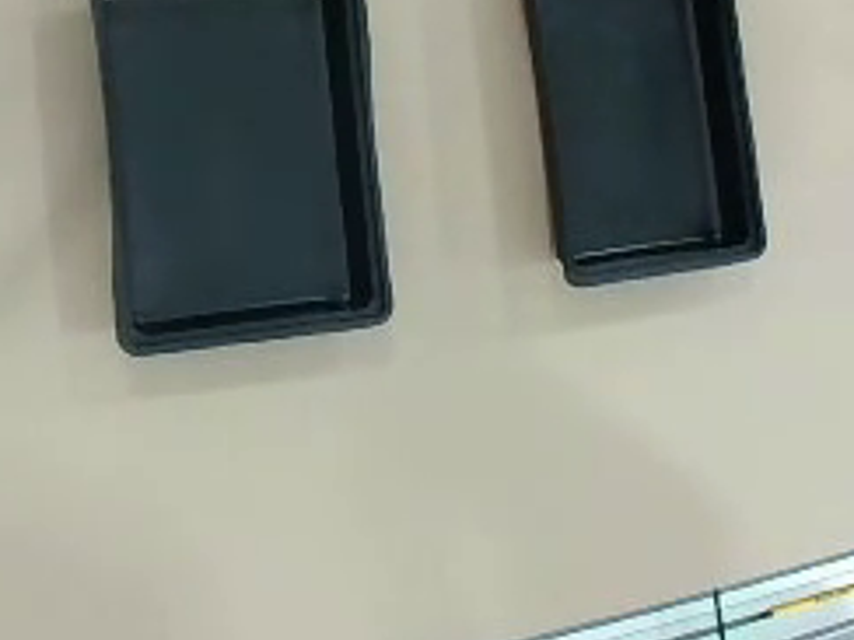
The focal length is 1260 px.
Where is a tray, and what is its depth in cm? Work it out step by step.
Location: (239, 120)
Edge pixels: (109, 156), (371, 135)
Apparent size = sqrt((371 - 109)**2 + (156 - 135)**2) = 263 px
Real size ~ 13.1 cm
Distance from the camera = focal length * real size / apparent size = 1260 * 13.1 / 263 = 62.8 cm
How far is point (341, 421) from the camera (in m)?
0.654
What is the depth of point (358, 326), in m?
0.654
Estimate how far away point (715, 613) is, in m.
0.912
